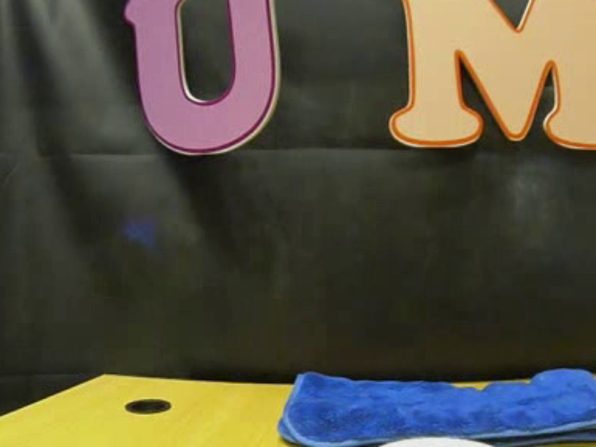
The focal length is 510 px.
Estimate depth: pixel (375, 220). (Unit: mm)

around 607 millimetres

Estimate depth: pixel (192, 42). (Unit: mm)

around 623 millimetres

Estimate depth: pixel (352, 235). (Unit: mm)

around 614 millimetres

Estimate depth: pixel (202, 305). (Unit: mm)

around 658 millimetres

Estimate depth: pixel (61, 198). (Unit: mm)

around 663 millimetres

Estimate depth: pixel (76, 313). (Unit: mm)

around 657 millimetres

